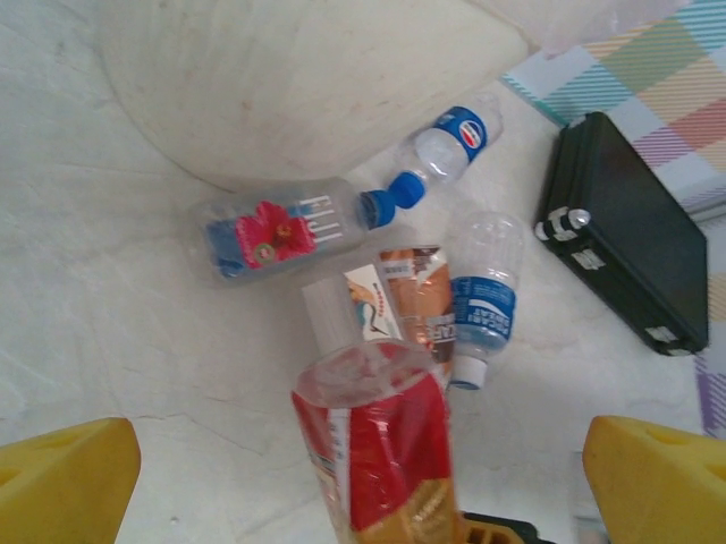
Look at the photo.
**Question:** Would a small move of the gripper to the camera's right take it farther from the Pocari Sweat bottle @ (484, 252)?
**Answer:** no

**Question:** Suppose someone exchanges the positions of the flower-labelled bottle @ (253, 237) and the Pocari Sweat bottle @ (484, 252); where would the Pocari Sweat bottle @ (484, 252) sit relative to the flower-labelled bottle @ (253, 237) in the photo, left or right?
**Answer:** left

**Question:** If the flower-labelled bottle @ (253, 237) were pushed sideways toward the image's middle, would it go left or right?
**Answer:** right

